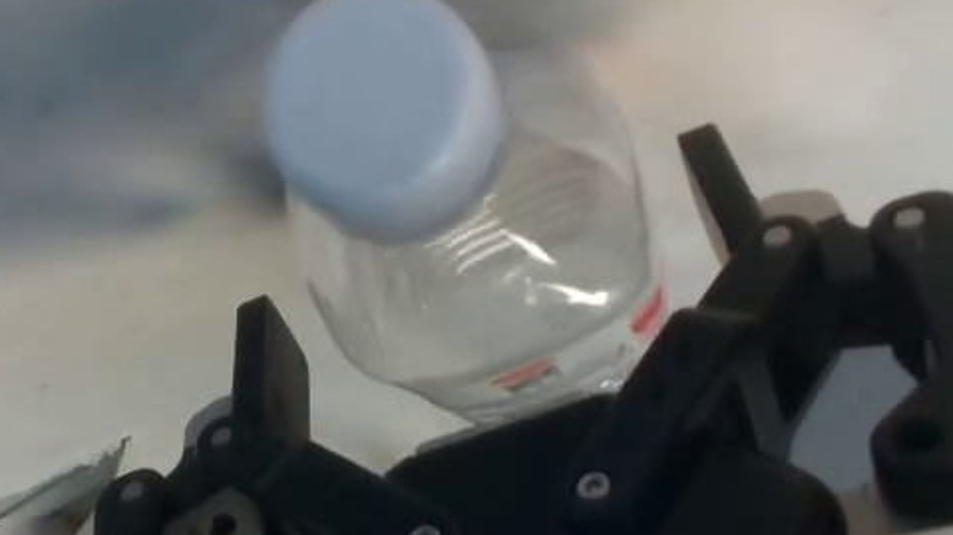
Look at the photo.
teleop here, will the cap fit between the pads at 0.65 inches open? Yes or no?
no
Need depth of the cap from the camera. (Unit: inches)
6.3 inches
